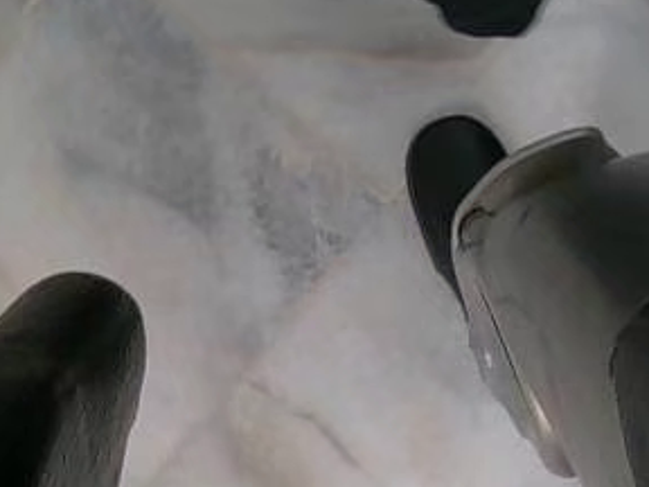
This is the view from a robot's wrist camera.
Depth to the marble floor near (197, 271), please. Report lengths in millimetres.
596 millimeters
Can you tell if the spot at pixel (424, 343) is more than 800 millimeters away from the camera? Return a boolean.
False
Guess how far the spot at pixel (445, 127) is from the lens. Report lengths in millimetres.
572 millimeters
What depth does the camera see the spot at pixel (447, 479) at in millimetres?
605 millimeters
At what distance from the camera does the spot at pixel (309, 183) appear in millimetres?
585 millimeters
